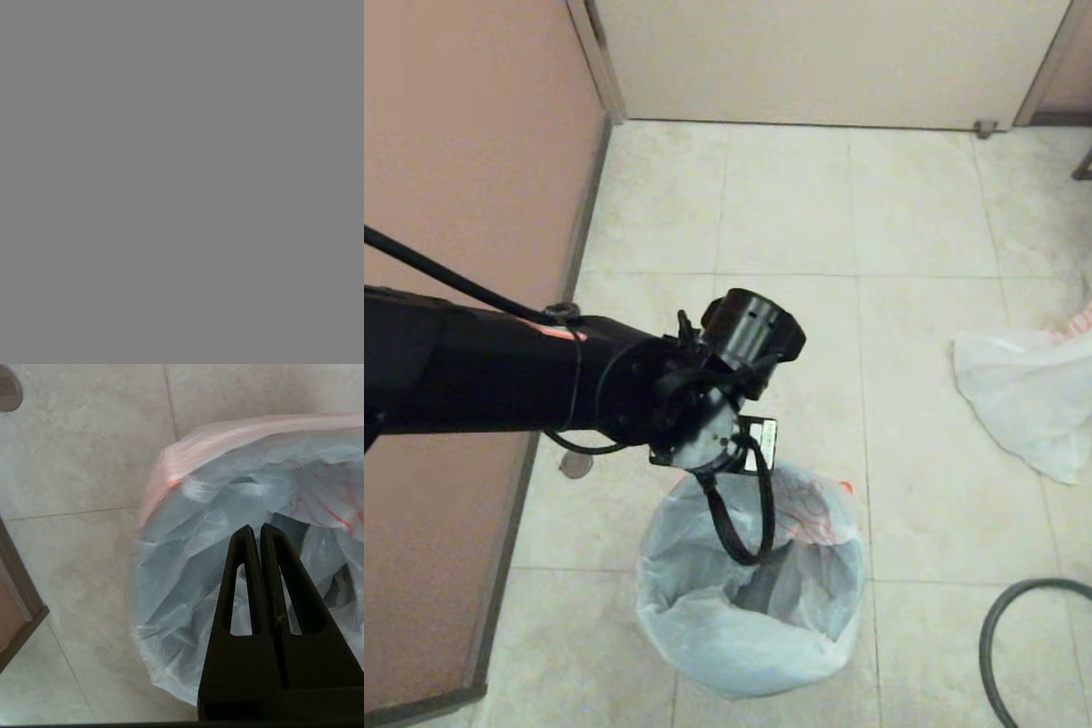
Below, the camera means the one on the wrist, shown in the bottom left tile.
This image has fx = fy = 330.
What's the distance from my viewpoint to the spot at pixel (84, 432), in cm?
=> 48.3 centimetres, roughly.
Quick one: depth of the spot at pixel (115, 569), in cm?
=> The spot at pixel (115, 569) sits about 58.2 centimetres away.
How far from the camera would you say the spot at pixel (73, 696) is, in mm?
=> Roughly 750 millimetres.
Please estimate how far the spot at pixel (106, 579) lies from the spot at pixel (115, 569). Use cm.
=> Approximately 2.8 centimetres.
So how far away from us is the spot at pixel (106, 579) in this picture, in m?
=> About 0.595 metres.
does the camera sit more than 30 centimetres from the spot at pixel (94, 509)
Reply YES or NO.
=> YES.
